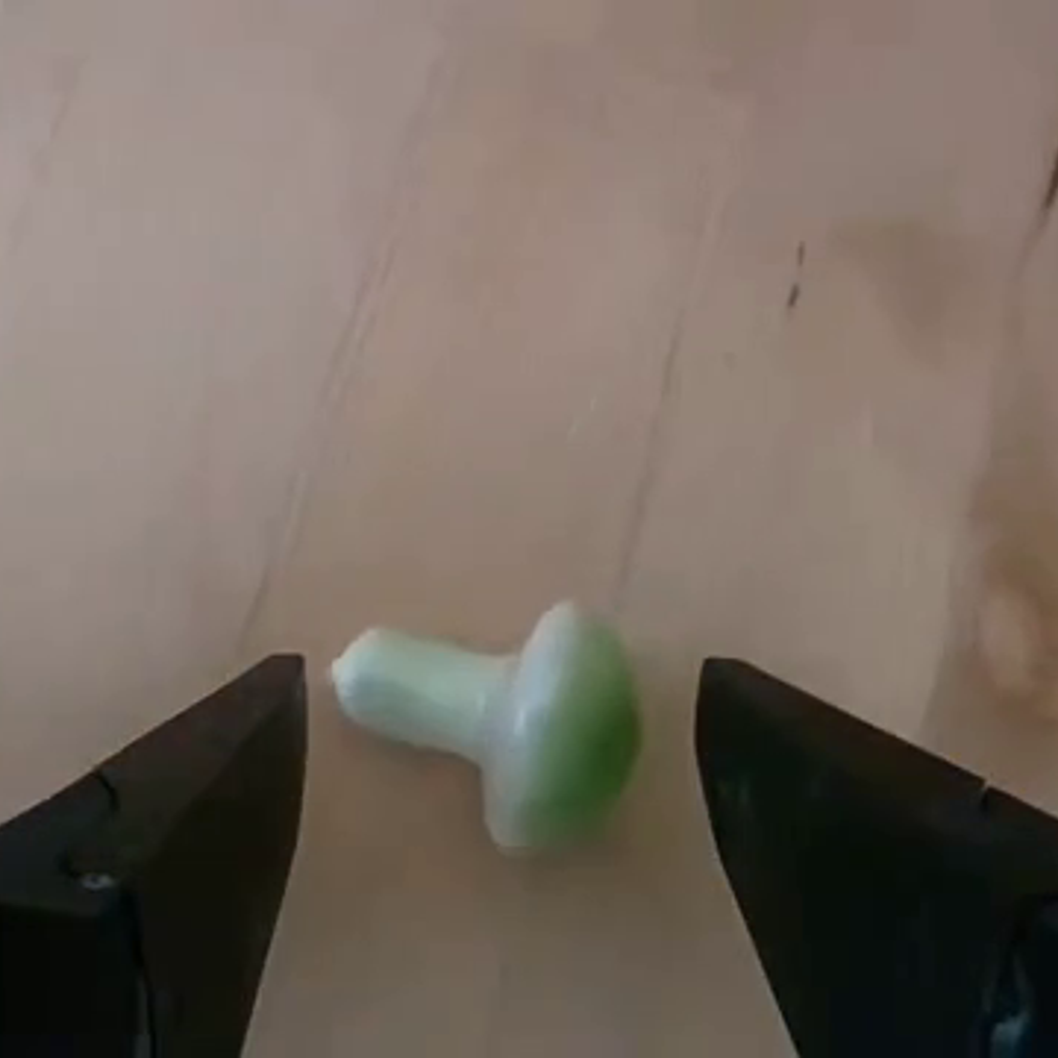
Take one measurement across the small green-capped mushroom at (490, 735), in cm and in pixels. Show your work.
Physical span ≈ 2.2 cm
Edges: (480, 656), (506, 849)
Apparent span = √((506 − 480)² + (849 − 656)²) = 195 px
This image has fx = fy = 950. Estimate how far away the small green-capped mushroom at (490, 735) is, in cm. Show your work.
Depth = focal length × physical span ÷ apparent span = 950 × 2.2 ÷ 195 = 10.7 cm
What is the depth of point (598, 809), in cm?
11.0
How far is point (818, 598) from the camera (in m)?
0.130
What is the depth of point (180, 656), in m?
0.119
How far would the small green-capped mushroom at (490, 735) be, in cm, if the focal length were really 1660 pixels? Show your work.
Depth = focal length × physical span ÷ apparent span = 1660 × 2.2 ÷ 195 = 18.7 cm
